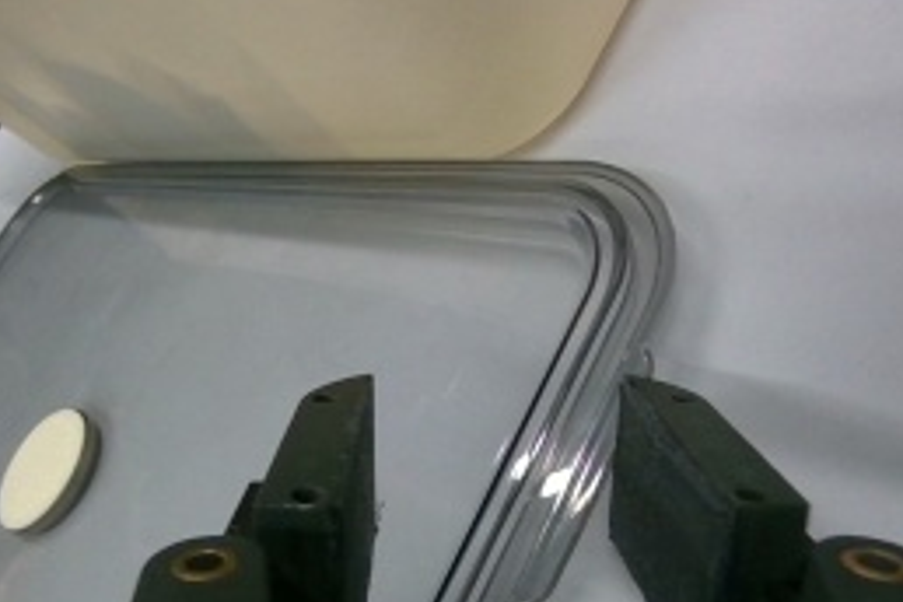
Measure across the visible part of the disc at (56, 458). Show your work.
Physical span ≈ 3.6 cm
Opposite edges: (9, 530), (86, 414)
Span in pixels = √((86 - 9)² + (530 - 414)²) = 139 px
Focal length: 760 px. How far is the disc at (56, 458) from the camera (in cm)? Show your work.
Distance from the camera = focal length × physical span / span in pixels = 760 × 3.6 / 139 = 19.7 cm
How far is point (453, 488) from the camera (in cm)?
13.2
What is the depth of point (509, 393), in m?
0.14
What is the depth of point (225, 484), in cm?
16.6
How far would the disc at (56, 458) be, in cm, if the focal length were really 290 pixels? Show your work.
Distance from the camera = focal length × physical span / span in pixels = 290 × 3.6 / 139 = 7.5 cm
